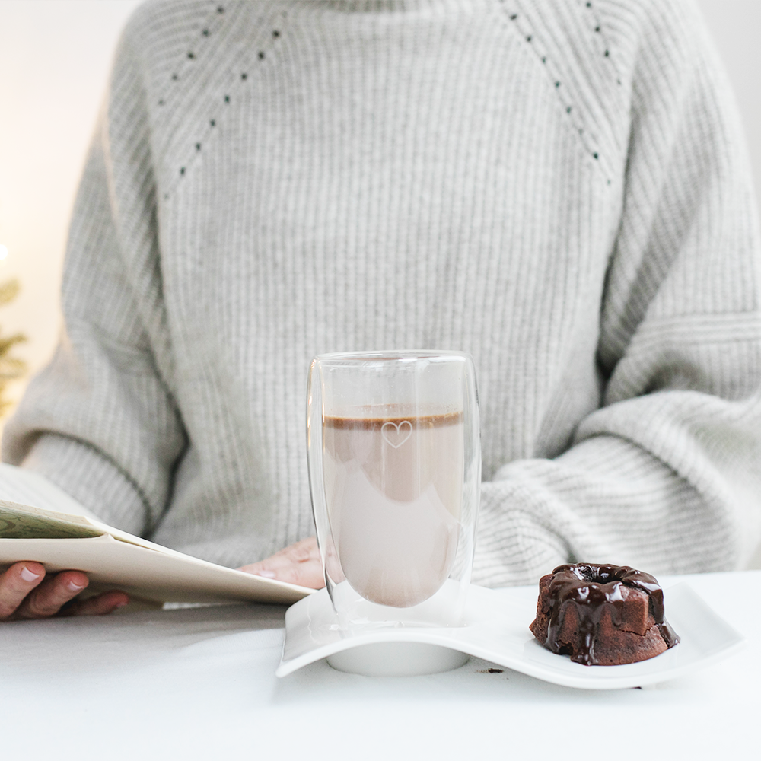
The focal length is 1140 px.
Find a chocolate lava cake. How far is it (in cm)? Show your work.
Pixel: (602, 615)
Edges: (536, 604), (676, 635)
Size in the image = √((676 - 536)² + (635 - 604)²) = 143 px
Real size ≈ 6.8 cm
Depth = focal length · real size / size in the image = 1140 · 6.8 / 143 = 54.2 cm
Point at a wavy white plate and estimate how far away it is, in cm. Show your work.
Pixel: (515, 639)
Edges: (287, 632), (743, 643)
Size in the image = √((743 - 287)² + (643 - 632)²) = 456 px
Real size ≈ 21.6 cm
Depth = focal length · real size / size in the image = 1140 · 21.6 / 456 = 54.0 cm
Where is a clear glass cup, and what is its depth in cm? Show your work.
Pixel: (396, 483)
Edges: (391, 353), (400, 625)
Size in the image = √((400 - 391)² + (625 - 353)²) = 272 px
Real size ≈ 13.9 cm
Depth = focal length · real size / size in the image = 1140 · 13.9 / 272 = 58.3 cm
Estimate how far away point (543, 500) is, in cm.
80.4
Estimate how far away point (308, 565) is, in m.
0.744
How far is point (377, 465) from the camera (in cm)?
57.8
